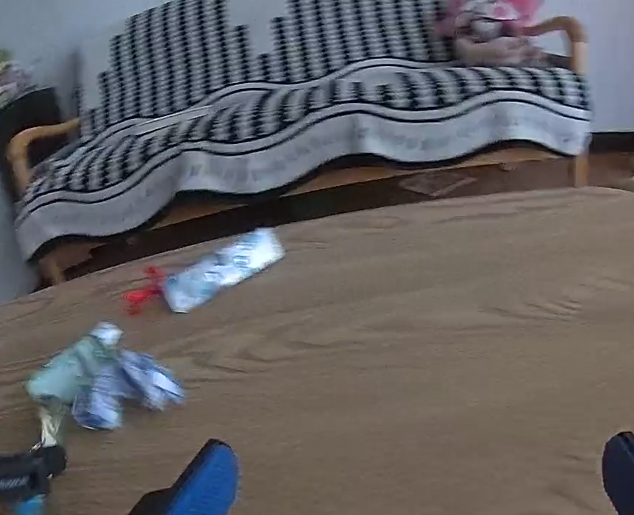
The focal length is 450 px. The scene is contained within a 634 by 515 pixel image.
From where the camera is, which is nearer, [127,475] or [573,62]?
[127,475]

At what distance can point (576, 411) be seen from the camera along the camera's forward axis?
8.30 inches

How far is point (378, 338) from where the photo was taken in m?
0.308

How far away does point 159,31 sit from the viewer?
1.486 metres

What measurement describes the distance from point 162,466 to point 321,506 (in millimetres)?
109

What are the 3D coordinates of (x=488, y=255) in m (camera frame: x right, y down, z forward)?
(0.147, -0.004, 0.372)

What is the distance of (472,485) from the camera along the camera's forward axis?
0.626ft

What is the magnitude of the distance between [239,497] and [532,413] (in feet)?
0.559

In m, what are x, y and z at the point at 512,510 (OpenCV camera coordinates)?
(0.087, 0.119, 0.173)

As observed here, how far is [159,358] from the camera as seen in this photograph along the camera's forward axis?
34.6 centimetres

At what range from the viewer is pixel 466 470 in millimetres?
200

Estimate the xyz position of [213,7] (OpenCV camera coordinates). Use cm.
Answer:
(-42.7, -92.0, 146.5)

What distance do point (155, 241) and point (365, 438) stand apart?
1702mm

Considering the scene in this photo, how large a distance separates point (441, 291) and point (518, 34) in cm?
127.6

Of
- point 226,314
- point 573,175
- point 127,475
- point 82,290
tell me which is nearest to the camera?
point 127,475

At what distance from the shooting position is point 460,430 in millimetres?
223

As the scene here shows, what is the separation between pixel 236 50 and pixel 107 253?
0.986 meters

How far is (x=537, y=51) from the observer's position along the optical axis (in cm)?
117.1

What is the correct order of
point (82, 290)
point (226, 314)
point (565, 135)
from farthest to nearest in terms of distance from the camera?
1. point (565, 135)
2. point (82, 290)
3. point (226, 314)

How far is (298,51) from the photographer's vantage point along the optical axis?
57.62 inches

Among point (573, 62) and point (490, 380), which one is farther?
point (573, 62)

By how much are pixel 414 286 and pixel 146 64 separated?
155.7cm

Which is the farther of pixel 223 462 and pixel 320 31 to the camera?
pixel 320 31
